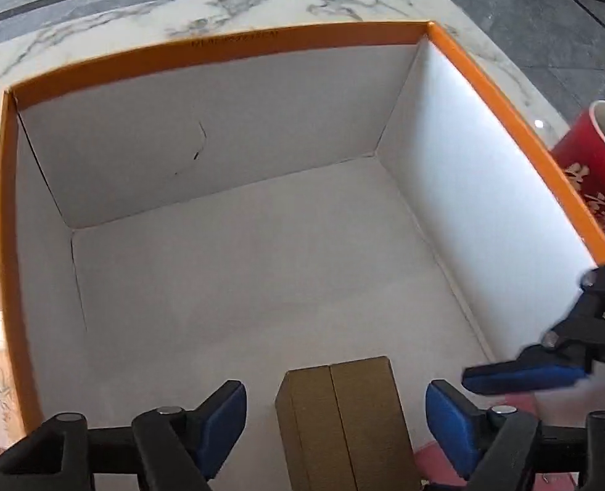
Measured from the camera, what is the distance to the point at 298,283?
24.4 cm

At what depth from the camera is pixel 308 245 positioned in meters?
0.256

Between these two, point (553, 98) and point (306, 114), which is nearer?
point (306, 114)

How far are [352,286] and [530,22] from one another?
153.4 centimetres

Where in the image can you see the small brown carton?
(347, 436)

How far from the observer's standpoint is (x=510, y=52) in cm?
116.6

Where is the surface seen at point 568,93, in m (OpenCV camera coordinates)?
(0.755, -0.456, 1.119)

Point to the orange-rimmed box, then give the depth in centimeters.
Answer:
[214,48], 18.3 centimeters

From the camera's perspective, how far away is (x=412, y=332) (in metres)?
0.238

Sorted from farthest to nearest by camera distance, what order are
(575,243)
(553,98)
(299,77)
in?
1. (553,98)
2. (299,77)
3. (575,243)

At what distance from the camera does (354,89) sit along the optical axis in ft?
0.779

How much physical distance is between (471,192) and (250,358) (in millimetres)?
139

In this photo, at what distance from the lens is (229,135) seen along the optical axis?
0.756ft

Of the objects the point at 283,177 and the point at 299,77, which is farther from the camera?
the point at 283,177

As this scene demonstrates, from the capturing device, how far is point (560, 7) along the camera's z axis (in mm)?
1478

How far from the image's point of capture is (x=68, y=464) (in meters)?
0.069

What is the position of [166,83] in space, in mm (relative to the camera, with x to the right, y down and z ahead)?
(-60, -71, 187)

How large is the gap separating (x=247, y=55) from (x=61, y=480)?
18.0cm

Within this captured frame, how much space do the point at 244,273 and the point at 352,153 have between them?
0.106 metres
